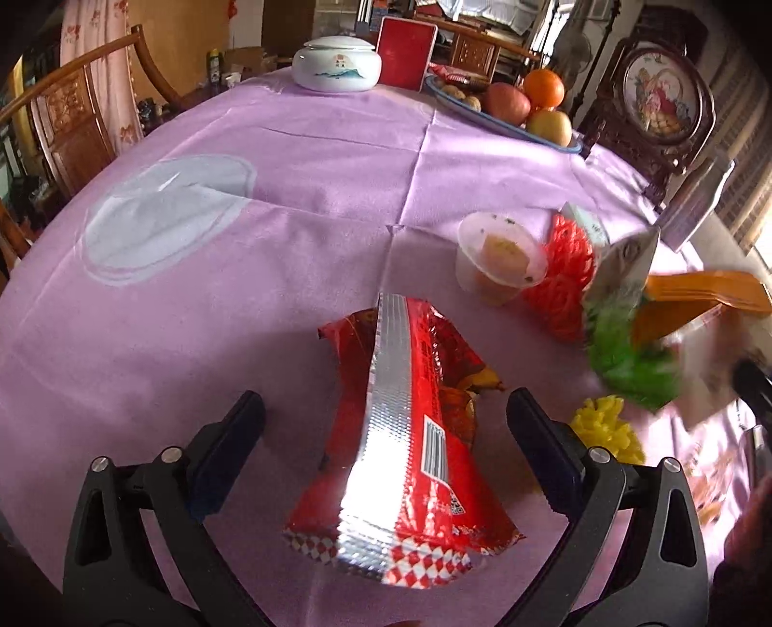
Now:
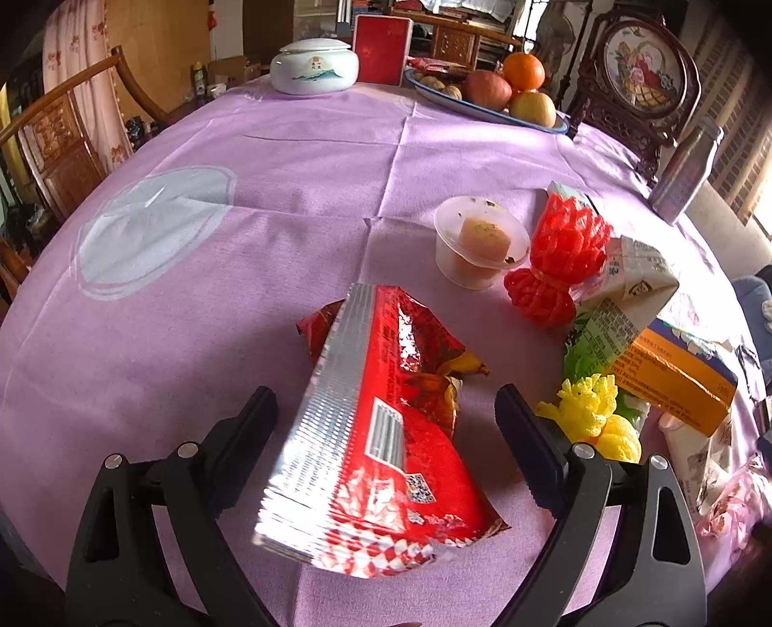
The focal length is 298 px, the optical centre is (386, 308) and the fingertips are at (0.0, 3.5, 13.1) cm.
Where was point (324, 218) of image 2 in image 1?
[346, 221]
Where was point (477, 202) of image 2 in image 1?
[498, 219]
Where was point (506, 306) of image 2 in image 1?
[524, 324]
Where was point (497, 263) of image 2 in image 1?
[517, 281]
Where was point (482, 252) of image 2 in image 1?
[503, 269]
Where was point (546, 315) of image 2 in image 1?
[565, 333]
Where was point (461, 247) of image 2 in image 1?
[482, 263]
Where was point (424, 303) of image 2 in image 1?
[447, 316]
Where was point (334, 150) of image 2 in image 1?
[355, 151]
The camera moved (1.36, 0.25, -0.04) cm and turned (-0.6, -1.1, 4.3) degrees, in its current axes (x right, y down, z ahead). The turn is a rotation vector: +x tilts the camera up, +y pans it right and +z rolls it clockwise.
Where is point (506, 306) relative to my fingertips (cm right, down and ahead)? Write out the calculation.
In image 1: (524, 324)
Lens distortion: too large to triangulate
Depth ≈ 15.7 cm
Right of the camera ≈ 6.7 cm
Down from the camera ≈ -0.1 cm
From the fingertips = (right, down, depth) - fingertips = (6.7, -0.1, 15.7) - (0.0, 3.5, 13.1) = (6.7, -3.6, 2.6) cm
If I closed now, would that point be between the fingertips? no
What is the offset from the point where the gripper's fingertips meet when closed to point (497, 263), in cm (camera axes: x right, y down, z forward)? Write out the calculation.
In image 1: (517, 281)
Lens distortion: too large to triangulate
Depth ≈ 14.2 cm
Right of the camera ≈ 5.6 cm
Down from the camera ≈ -2.3 cm
From the fingertips = (right, down, depth) - fingertips = (5.6, -2.3, 14.2) - (0.0, 3.5, 13.1) = (5.6, -5.8, 1.1) cm
If I closed now, would that point be between the fingertips? no
